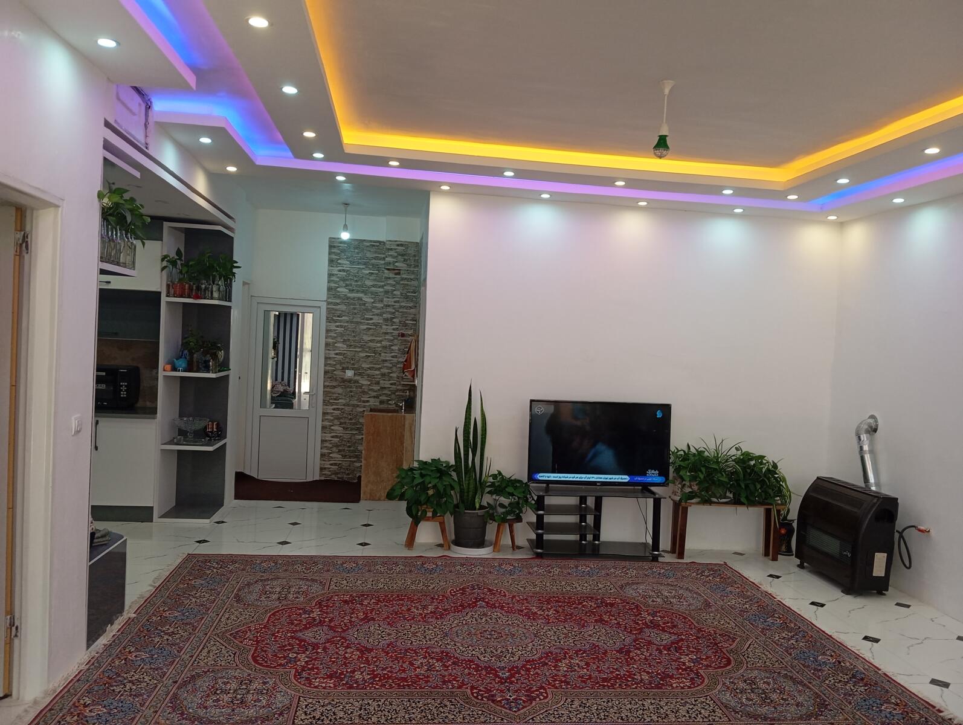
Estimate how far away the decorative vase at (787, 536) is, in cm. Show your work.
Edge pixels: (786, 519), (786, 556)
True span ≈ 30.2 cm
Apparent span = 556 − 519 = 37 px
Focal length ≈ 780 px
Distance = focal length × true span ÷ apparent span = 780 × 30.2 ÷ 37 = 636.6 cm
